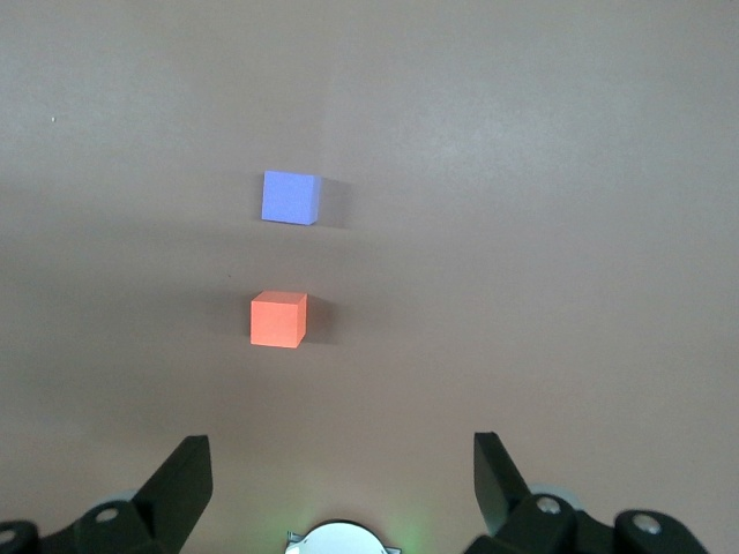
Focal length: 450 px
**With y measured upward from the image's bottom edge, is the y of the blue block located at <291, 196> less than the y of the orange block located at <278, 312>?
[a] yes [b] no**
b

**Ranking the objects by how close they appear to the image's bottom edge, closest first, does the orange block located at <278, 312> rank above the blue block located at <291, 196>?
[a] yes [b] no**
a

